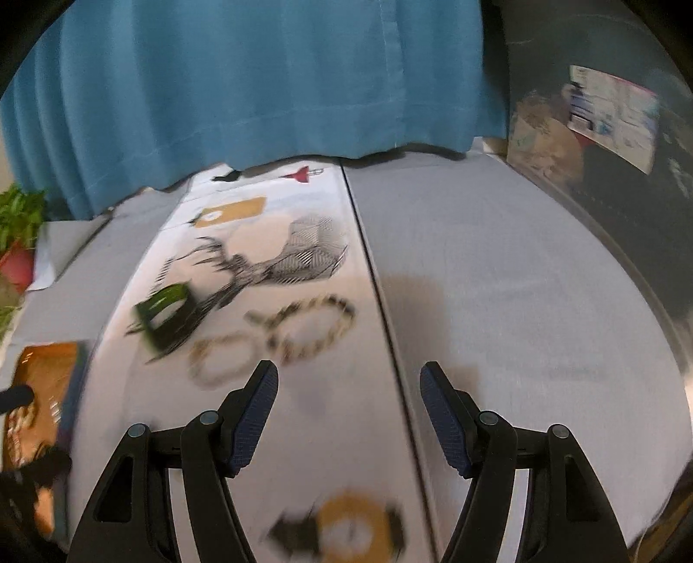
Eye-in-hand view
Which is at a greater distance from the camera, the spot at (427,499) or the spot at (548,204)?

The spot at (548,204).

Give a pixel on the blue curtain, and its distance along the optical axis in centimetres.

(259,85), 32 centimetres

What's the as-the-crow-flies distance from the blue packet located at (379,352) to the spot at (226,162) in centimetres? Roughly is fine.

No blue packet in view.

